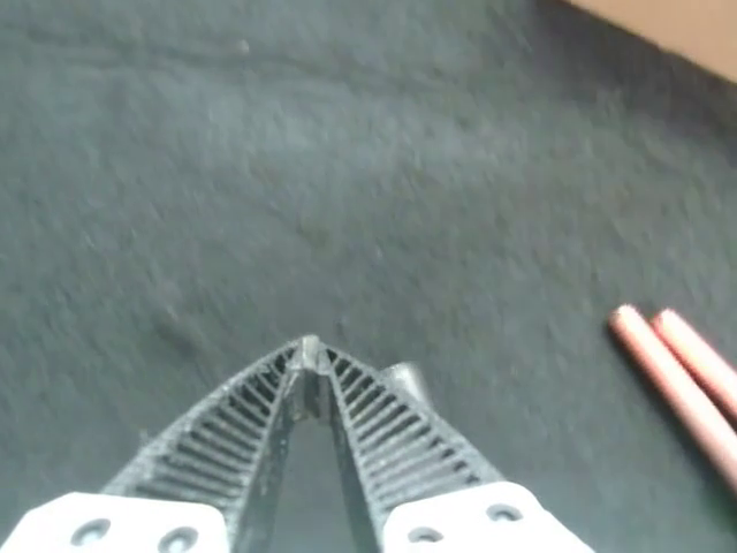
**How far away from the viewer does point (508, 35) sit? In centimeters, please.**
18.2 centimeters

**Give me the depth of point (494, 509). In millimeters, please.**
77 millimeters

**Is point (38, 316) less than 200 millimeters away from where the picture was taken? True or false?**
true

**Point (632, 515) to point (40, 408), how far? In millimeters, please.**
166 millimeters

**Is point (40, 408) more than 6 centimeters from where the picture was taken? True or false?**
true

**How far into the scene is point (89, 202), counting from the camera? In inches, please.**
6.3 inches

